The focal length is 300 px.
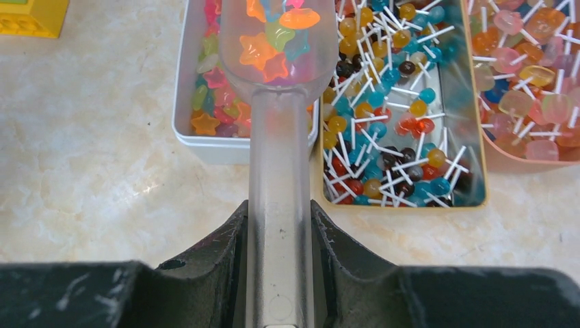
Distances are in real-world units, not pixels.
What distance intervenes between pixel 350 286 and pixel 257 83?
102 mm

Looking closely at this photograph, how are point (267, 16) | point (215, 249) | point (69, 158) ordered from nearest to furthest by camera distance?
point (215, 249) → point (267, 16) → point (69, 158)

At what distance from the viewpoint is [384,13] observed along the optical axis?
259 millimetres

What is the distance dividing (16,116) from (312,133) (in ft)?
0.89

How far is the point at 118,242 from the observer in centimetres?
23.9

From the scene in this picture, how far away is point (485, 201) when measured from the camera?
19.6 cm

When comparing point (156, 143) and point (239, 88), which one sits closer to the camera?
point (239, 88)

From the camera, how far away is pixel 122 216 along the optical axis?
0.800 feet

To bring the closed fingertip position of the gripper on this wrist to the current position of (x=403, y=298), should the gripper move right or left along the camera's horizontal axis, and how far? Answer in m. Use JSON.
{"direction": "right", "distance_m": 0.017}

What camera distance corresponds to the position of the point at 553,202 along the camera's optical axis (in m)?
0.25

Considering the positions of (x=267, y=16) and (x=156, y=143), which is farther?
(x=156, y=143)

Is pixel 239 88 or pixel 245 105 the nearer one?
pixel 239 88

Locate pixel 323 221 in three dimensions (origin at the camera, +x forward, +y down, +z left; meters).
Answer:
(0.114, 0.021, -0.013)

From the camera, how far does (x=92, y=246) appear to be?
0.24 metres

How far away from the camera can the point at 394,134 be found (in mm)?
255

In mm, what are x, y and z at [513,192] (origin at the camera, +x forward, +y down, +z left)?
(249, 22, -190)

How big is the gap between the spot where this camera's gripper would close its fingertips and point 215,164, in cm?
12.3

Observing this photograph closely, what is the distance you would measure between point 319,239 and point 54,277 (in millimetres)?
74

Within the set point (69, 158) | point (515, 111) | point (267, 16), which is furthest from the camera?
point (69, 158)

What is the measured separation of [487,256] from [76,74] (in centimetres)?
39.5

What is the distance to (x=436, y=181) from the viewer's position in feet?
0.75

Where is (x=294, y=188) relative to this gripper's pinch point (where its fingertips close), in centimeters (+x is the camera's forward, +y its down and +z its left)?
(-3.5, -1.2, -0.6)

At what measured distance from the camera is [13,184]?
9.84 inches

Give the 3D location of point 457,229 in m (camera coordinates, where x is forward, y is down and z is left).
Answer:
(0.242, 0.052, -0.138)

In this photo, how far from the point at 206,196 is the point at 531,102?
26.8 cm

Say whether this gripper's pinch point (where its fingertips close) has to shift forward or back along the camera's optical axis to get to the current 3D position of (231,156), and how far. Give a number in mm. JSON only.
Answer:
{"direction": "forward", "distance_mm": 79}

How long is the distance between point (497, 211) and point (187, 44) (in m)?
0.28
